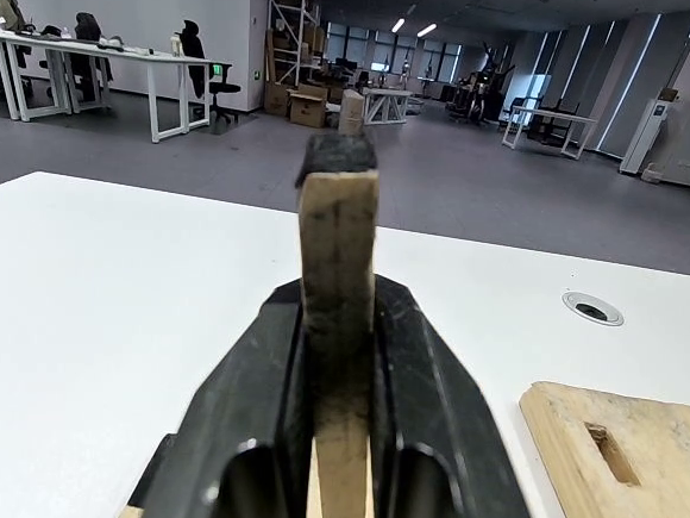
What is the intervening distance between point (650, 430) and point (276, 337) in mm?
259

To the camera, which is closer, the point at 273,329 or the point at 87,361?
the point at 273,329

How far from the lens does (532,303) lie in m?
0.374

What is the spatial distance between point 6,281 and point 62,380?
12.8 cm

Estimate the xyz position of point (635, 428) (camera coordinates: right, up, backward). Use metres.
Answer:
(0.175, -0.102, -0.211)

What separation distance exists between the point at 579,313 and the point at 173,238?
430mm

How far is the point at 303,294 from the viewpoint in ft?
0.212

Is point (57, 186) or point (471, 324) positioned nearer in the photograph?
point (471, 324)

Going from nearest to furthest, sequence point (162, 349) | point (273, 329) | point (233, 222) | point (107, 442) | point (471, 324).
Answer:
point (273, 329) → point (107, 442) → point (162, 349) → point (471, 324) → point (233, 222)

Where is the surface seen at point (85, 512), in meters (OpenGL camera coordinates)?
(-0.116, -0.113, -0.159)

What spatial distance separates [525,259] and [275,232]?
12.83 inches

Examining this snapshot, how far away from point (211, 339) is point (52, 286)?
140 millimetres

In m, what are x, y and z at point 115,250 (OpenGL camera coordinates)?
(-0.215, 0.008, -0.344)

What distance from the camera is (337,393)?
7.2 centimetres

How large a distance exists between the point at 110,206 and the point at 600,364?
52.1 centimetres

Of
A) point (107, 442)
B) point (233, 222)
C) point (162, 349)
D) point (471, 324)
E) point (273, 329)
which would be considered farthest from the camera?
point (233, 222)

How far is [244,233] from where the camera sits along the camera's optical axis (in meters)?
0.412

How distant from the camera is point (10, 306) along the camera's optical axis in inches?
10.25

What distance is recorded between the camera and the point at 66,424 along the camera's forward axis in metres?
0.193

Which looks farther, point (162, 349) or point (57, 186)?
point (57, 186)

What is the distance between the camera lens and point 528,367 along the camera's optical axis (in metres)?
0.284

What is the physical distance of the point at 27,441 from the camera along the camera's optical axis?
7.15 inches

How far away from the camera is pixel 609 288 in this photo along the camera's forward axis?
1.407 feet
